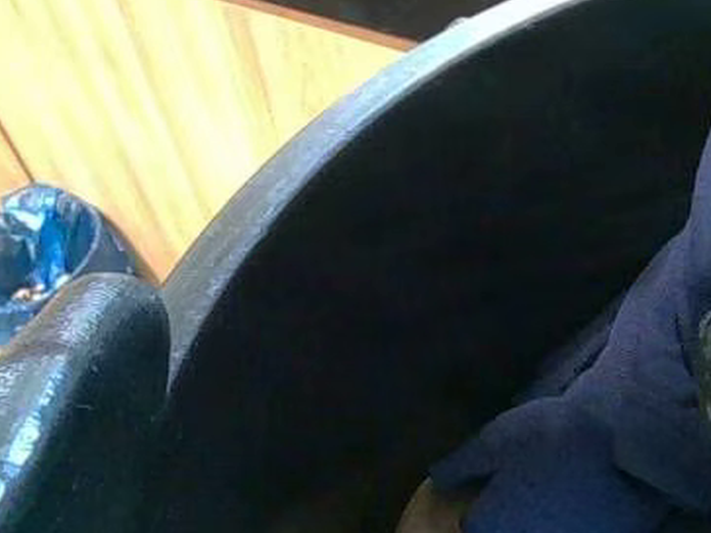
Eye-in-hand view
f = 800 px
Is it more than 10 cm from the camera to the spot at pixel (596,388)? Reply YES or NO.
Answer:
YES
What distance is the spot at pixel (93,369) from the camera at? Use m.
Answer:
0.075 m
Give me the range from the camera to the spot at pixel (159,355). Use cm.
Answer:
9.5 cm
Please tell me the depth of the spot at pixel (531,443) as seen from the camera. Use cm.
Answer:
22.2 cm
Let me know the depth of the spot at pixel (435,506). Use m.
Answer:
0.235 m
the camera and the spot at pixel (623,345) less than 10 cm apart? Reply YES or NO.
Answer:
NO
